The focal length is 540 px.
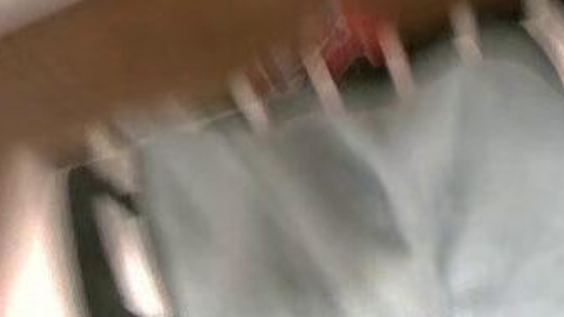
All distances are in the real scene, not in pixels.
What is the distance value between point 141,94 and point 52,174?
0.283ft

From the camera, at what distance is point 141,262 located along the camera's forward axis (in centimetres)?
21.3

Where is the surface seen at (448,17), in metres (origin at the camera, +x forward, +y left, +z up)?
(0.264, -0.084, 0.071)

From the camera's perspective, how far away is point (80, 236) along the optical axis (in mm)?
220

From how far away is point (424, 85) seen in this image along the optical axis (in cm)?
21.0

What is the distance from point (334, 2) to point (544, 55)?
11.9 cm

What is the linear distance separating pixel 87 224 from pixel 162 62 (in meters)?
0.115

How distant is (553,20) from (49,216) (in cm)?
21.4

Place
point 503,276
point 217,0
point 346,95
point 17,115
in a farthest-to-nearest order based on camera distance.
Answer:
point 17,115 → point 217,0 → point 346,95 → point 503,276

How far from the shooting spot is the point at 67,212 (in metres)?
0.224

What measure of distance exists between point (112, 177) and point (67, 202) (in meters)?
0.019

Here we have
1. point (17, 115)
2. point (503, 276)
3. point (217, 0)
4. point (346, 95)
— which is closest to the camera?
point (503, 276)

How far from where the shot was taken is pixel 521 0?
0.835 ft

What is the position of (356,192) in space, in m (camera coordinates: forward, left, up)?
(0.204, -0.029, -0.013)

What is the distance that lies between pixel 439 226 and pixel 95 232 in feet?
0.428

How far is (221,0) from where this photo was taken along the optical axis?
0.989 feet

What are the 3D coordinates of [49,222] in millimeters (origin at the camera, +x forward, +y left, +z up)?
(226, 88, -25)

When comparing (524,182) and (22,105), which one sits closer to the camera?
(524,182)

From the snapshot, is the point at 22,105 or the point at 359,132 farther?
the point at 22,105

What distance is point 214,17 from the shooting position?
0.987 feet

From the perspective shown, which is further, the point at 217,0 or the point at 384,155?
the point at 217,0

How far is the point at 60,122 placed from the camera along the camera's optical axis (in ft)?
1.040

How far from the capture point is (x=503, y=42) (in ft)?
0.680
